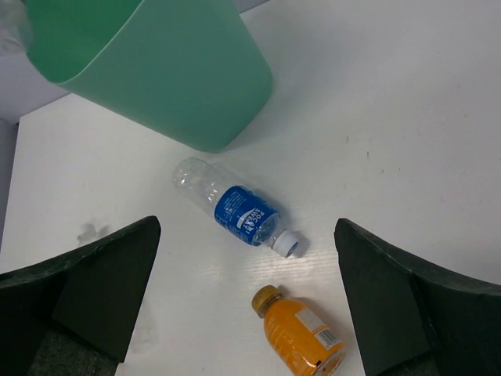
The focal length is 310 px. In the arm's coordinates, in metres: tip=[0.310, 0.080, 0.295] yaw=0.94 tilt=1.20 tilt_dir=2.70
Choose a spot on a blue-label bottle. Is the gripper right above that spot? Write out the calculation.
Blue-label bottle: pixel (235, 211)
Going straight down, the gripper lands at: (350, 257)
Gap right in the picture ~ -0.129 m
Gap up in the picture ~ 0.057 m
Picture right, in the arm's axes = (cos(yaw), sin(yaw)) = (cos(0.94), sin(0.94)) = (0.590, 0.808)
Picture up, in the arm's axes = (-sin(yaw), cos(yaw)) = (-0.808, 0.590)
Move = gap right * picture right + gap up * picture up = -0.129 * (0.590, 0.808) + 0.057 * (-0.808, 0.590) = (-0.122, -0.071) m
Target = tip + move = (0.310, 0.080) + (-0.122, -0.071) = (0.188, 0.009) m
Distance to move = sqrt((-0.122)**2 + (-0.071)**2) = 0.141 m
Lined up (within 0.02 m)? 0.141 >= 0.02, so no
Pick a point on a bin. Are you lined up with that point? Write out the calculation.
Bin: pixel (172, 70)
Going straight down, the gripper lands at: (350, 257)
Gap right in the picture ~ -0.134 m
Gap up in the picture ~ 0.185 m
Picture right, in the arm's axes = (cos(yaw), sin(yaw)) = (cos(0.94), sin(0.94)) = (0.590, 0.808)
Picture up, in the arm's axes = (-sin(yaw), cos(yaw)) = (-0.808, 0.590)
Move = gap right * picture right + gap up * picture up = -0.134 * (0.590, 0.808) + 0.185 * (-0.808, 0.590) = (-0.229, 0.001) m
Target = tip + move = (0.310, 0.080) + (-0.229, 0.001) = (0.081, 0.081) m
Distance to move = sqrt((-0.229)**2 + 0.001**2) = 0.229 m
Lined up (within 0.02 m)? 0.229 >= 0.02, so no
